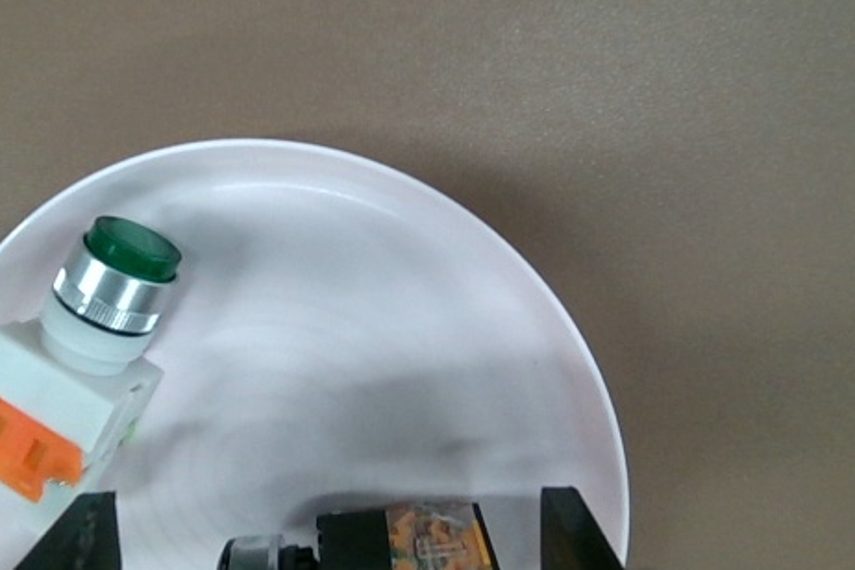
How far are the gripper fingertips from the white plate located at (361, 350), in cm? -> 4.2
